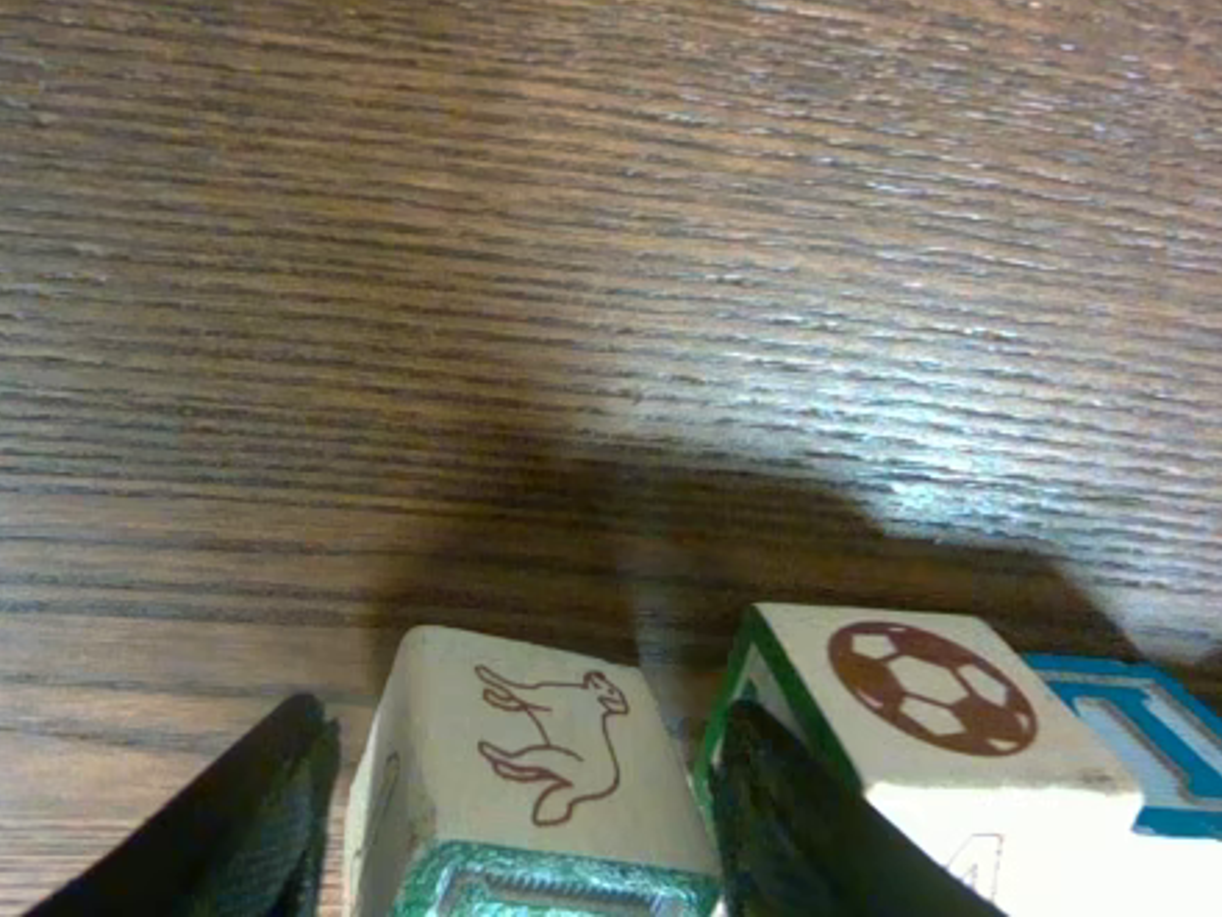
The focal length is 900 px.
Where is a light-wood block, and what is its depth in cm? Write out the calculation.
Position in the image: (534, 743)
Opposite edges: (362, 771), (684, 771)
Apparent size = 684 - 362 = 322 px
Actual size ≈ 3.4 cm
Distance = focal length · actual size / apparent size = 900 · 3.4 / 322 = 9.5 cm
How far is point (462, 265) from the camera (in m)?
0.086
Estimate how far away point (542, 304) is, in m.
0.089
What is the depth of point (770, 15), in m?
0.081
